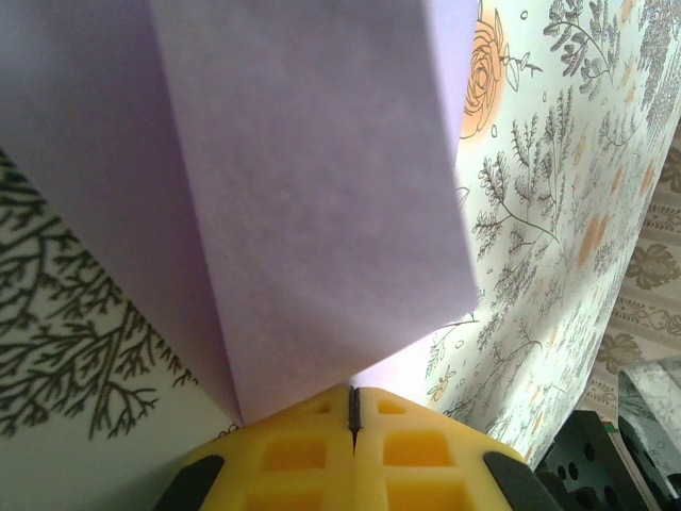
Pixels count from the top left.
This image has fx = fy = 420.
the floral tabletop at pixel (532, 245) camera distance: 7.0 inches
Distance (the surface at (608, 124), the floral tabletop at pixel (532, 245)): 3.8 inches
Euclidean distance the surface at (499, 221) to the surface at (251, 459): 4.3 inches
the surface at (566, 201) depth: 7.8 inches
